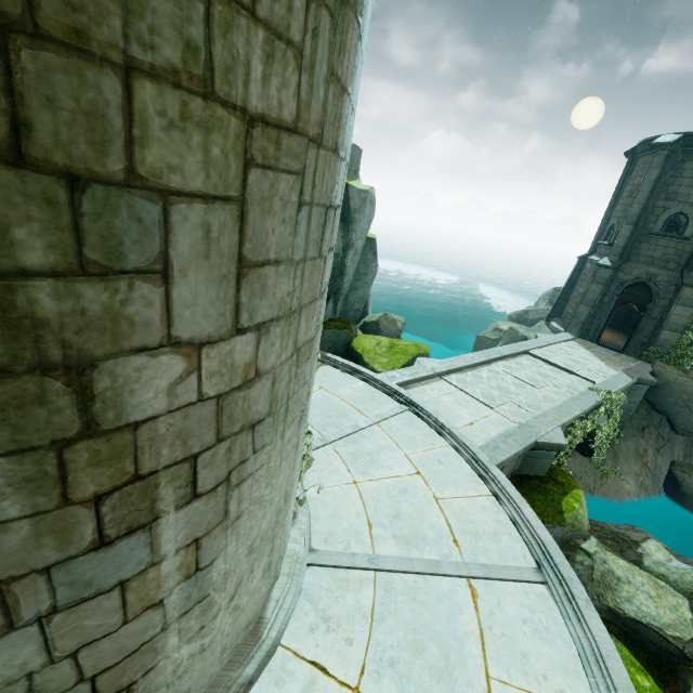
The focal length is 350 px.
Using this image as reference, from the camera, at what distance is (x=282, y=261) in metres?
2.23

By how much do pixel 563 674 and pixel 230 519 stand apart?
4716mm

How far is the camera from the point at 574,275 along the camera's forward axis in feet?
68.5

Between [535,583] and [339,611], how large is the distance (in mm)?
3089

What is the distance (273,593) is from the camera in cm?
435

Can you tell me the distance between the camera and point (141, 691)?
2.70 metres

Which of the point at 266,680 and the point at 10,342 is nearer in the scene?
the point at 10,342

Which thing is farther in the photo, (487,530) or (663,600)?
(663,600)

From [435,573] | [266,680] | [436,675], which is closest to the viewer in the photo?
[266,680]

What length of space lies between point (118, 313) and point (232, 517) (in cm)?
193

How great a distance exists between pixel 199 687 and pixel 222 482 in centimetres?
252

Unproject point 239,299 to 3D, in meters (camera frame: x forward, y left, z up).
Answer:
(2.03, 0.63, 0.28)

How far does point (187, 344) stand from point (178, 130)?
3.26ft

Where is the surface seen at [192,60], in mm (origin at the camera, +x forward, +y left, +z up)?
(1379, 614, 1140)

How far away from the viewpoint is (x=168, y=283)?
1655mm

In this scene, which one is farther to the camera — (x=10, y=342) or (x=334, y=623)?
(x=334, y=623)

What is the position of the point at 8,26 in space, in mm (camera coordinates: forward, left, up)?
(1030, 1006, 951)

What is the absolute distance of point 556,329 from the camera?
66.9 ft

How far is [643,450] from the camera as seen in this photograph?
16.0 m

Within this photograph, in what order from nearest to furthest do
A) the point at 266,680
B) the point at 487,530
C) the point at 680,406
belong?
the point at 266,680
the point at 487,530
the point at 680,406

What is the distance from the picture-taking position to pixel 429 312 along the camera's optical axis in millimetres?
71875

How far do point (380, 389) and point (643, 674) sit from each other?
25.4 ft

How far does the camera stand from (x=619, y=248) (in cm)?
1730
